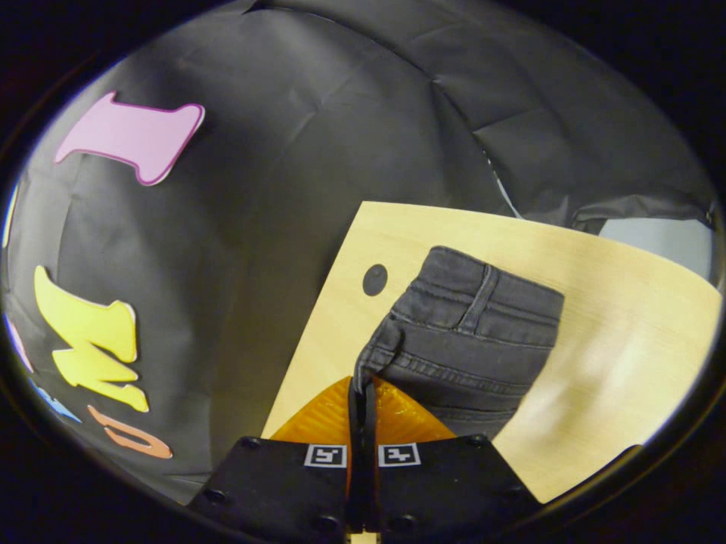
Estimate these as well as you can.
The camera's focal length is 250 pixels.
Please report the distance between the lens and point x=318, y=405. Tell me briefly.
Depth: 10 cm.
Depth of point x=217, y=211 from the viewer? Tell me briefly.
Depth: 34 cm.
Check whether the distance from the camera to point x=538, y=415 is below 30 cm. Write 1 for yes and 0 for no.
1
